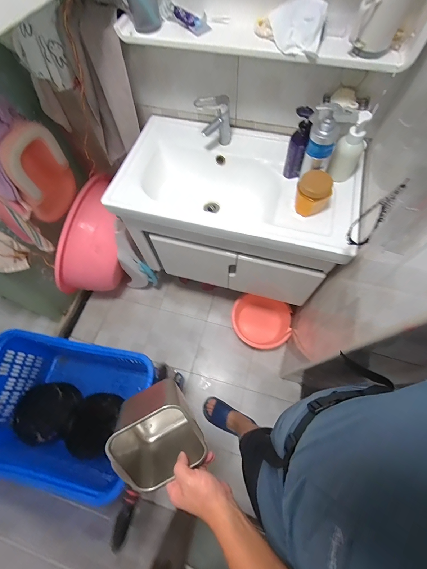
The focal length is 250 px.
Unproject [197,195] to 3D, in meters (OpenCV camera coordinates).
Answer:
(-0.063, -0.349, 1.002)

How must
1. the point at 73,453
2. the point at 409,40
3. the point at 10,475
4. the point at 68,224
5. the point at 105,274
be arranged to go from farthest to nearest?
the point at 105,274 → the point at 68,224 → the point at 73,453 → the point at 10,475 → the point at 409,40

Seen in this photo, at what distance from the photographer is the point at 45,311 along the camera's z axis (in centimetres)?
140.6

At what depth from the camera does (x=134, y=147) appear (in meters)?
0.975

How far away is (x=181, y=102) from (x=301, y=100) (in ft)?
1.433

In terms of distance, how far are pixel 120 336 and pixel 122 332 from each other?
0.025 metres

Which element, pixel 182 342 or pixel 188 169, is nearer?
pixel 188 169

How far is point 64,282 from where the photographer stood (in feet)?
3.948

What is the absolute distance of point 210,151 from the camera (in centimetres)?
95.0

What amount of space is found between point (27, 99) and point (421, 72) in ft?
4.364

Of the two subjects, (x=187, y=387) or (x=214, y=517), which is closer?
(x=214, y=517)

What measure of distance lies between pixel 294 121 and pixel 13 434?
159.9 cm

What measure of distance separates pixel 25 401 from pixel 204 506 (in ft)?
3.222

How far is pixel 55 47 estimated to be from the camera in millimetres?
761

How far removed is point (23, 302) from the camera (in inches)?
50.35

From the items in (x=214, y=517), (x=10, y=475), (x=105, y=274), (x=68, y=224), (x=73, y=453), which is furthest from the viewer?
(x=105, y=274)

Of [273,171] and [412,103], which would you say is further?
[273,171]

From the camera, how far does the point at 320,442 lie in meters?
0.338

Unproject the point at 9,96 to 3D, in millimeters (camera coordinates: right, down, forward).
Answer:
(-759, -700, 948)

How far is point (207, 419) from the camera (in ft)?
4.134

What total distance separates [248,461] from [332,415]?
1.551 ft

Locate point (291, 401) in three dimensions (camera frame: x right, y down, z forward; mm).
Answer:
(394, 590, 1287)

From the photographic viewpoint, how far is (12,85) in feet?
3.188
